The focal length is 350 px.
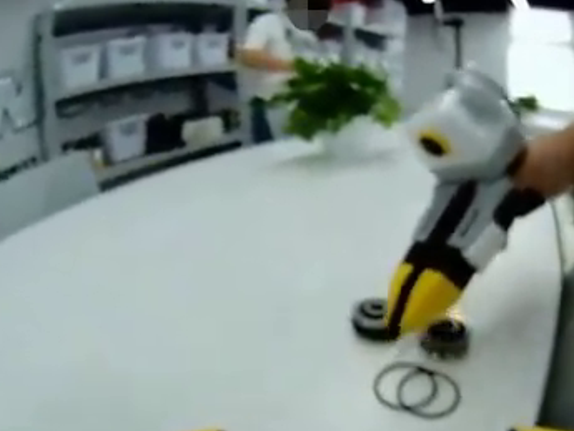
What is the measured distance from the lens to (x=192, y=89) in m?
2.82

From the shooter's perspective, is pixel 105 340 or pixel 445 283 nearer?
pixel 445 283

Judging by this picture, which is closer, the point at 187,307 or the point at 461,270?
the point at 461,270

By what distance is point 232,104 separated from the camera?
311.5 centimetres

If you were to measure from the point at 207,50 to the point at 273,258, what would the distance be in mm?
2310

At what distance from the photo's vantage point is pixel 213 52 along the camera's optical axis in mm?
2340

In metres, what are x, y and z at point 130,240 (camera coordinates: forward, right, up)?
(0.590, -0.281, -0.034)

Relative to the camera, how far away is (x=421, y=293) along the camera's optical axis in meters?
0.23

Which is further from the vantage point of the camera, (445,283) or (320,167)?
(320,167)

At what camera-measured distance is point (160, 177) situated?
1.16 m

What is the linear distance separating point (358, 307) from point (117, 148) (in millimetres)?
2336

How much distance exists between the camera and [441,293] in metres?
0.22

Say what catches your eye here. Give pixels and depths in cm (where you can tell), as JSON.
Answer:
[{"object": "rings", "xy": [415, 386]}, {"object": "plant", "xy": [331, 94], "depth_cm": 88.2}]

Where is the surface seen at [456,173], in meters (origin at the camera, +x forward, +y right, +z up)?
(0.250, 0.129, 0.036)

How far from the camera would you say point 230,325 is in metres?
0.32

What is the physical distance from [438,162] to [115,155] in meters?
2.36

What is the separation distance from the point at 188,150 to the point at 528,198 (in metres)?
2.43

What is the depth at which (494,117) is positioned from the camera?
0.21 meters
